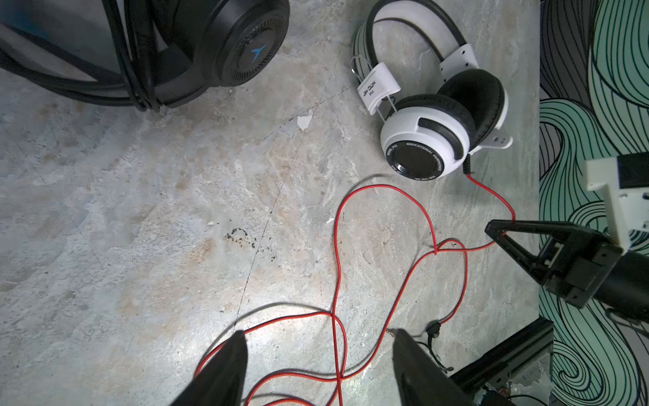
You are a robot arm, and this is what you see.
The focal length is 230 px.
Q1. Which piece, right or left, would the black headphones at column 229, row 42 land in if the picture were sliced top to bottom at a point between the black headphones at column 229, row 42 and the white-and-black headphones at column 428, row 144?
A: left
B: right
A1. A

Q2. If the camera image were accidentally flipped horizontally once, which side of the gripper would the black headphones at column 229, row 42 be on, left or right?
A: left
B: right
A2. B

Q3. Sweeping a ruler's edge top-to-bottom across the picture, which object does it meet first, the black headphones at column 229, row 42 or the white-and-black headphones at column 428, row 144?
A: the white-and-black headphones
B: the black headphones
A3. B

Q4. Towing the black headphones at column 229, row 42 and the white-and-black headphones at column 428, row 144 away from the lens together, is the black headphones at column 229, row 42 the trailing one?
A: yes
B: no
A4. A

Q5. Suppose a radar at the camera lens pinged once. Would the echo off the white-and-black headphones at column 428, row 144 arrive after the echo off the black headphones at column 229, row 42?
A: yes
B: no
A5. A

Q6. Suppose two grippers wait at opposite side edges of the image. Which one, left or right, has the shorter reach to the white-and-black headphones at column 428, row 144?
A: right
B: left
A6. A

